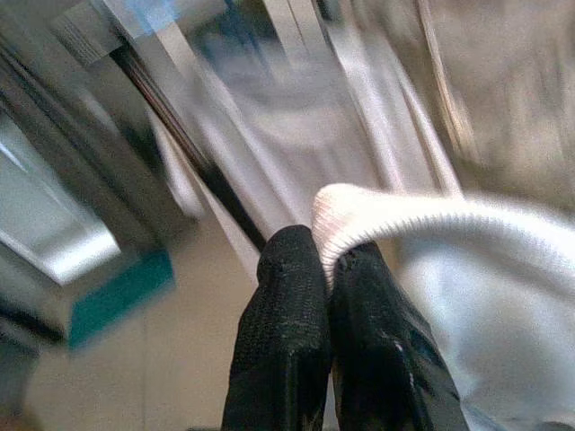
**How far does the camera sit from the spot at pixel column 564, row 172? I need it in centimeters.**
approx. 56.7 cm

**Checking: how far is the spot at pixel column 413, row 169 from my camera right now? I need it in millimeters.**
approx. 442 mm

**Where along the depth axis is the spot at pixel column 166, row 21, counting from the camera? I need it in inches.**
approx. 14.3 in

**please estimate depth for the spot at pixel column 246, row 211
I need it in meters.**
approx. 0.513 m

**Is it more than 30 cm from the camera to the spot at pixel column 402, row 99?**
yep

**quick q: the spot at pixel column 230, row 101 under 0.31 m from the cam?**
nope

